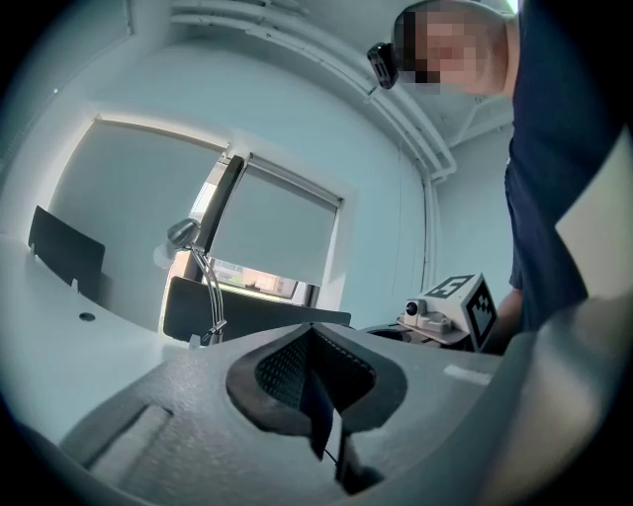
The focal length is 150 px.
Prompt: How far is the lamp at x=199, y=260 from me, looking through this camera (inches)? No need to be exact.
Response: 9 in

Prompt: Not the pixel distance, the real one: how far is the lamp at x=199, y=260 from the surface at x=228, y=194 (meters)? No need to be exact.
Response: 0.73 m

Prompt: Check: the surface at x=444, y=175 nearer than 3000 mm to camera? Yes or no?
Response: yes

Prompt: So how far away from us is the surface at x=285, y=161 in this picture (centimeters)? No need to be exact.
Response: 83 cm

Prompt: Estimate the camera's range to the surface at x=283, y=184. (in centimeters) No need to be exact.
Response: 91 cm

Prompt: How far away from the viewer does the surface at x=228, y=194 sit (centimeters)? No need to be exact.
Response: 79 cm

